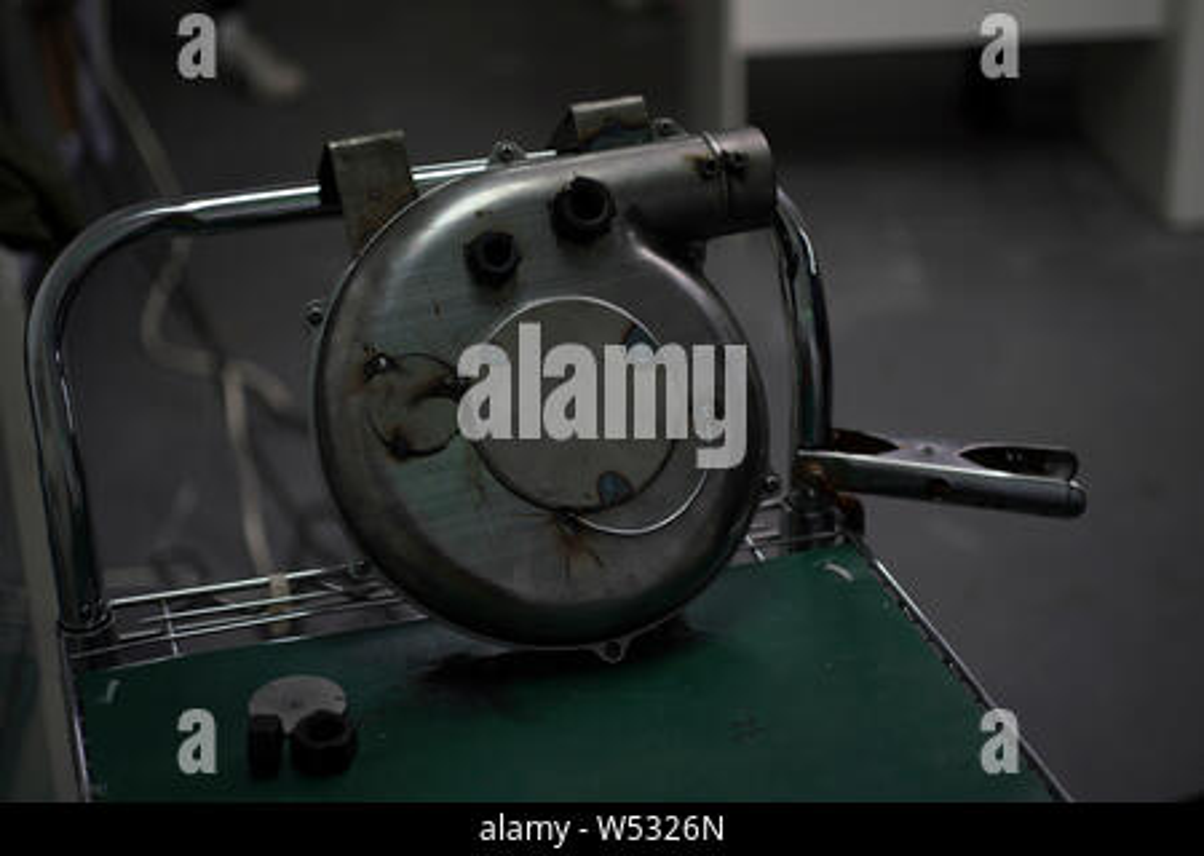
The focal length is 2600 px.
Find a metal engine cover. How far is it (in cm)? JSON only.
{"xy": [539, 493], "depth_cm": 144.8}
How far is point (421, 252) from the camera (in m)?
1.443
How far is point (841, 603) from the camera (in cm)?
155.7
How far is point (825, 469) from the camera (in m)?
1.580
